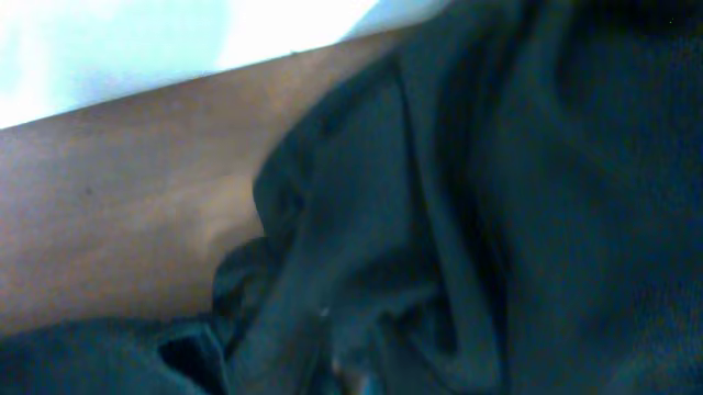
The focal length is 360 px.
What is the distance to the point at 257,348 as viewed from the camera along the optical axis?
16.6cm

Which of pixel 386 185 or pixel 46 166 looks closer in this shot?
pixel 386 185

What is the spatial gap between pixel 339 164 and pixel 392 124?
0.103 ft

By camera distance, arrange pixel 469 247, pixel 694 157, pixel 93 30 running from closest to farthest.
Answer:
pixel 694 157
pixel 469 247
pixel 93 30

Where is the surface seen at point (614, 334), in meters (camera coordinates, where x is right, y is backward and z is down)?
(0.077, -0.102, 0.040)

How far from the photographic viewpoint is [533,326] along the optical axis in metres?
0.114

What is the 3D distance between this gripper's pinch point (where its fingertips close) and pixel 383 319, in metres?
0.065

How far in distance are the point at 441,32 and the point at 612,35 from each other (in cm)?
6.3

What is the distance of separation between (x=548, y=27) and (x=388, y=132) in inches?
2.88

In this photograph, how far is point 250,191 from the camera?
0.802ft

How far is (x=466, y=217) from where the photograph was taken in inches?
5.51

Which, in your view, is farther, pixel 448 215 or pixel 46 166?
pixel 46 166

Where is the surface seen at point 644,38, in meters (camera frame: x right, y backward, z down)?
(0.096, -0.115, -0.051)

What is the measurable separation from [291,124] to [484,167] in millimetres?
154

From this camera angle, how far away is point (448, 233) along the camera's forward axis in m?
0.142

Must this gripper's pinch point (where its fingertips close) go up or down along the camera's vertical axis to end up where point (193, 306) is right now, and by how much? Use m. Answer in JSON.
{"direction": "down", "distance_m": 0.039}

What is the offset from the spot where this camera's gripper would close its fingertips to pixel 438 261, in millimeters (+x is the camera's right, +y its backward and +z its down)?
(37, -51, -8)

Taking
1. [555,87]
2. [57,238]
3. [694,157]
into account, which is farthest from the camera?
[57,238]

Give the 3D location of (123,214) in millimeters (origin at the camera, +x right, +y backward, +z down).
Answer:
(-164, -258, 13)

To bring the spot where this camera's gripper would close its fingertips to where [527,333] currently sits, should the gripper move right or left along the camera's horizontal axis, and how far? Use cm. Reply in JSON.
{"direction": "right", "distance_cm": 5.9}

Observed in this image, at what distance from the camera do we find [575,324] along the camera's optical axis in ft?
0.347

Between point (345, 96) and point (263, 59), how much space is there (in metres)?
0.106

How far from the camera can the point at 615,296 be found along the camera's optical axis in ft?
0.334

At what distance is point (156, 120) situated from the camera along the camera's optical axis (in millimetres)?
267

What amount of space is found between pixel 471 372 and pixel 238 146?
0.654 ft

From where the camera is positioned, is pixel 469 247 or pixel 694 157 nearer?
pixel 694 157

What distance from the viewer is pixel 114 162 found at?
26.7cm
